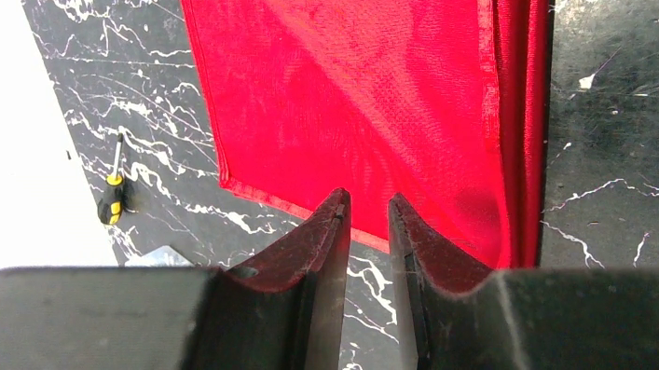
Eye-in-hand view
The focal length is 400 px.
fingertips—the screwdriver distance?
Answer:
17.5 inches
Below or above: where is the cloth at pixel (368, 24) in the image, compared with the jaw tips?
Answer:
above
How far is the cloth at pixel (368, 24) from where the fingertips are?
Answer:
3.3 inches
